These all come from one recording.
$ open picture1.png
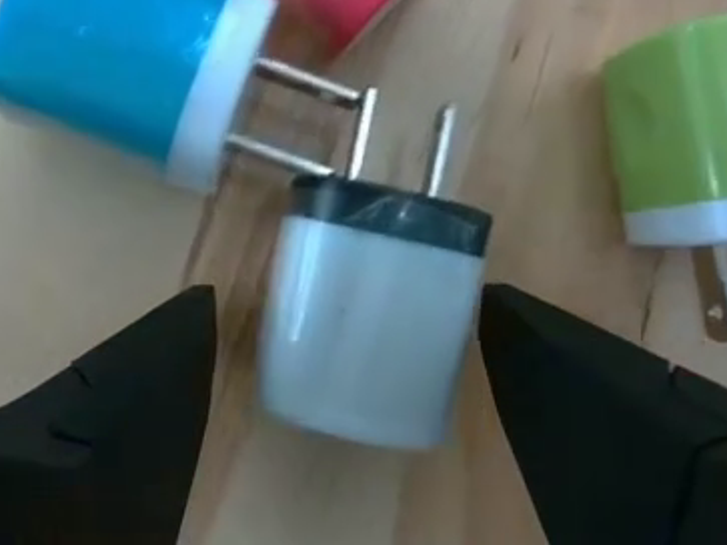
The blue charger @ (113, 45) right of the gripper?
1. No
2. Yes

1. No

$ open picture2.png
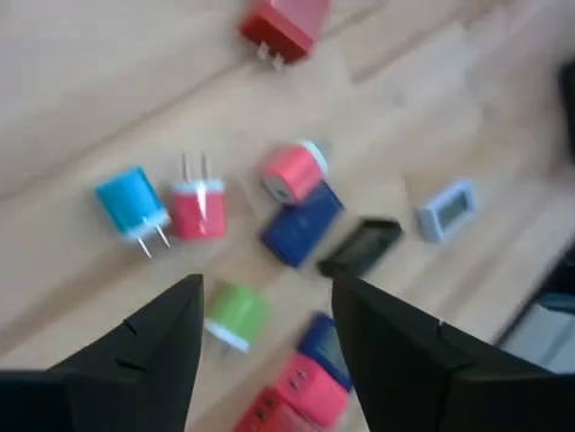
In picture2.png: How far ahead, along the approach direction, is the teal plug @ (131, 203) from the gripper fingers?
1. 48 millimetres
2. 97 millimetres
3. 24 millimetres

2. 97 millimetres

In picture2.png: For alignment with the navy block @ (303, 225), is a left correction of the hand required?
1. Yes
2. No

2. No

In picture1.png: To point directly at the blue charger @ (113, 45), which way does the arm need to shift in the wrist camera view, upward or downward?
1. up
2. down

1. up

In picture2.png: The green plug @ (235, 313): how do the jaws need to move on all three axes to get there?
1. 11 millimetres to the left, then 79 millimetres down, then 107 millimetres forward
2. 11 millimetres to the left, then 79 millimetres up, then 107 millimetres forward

1. 11 millimetres to the left, then 79 millimetres down, then 107 millimetres forward

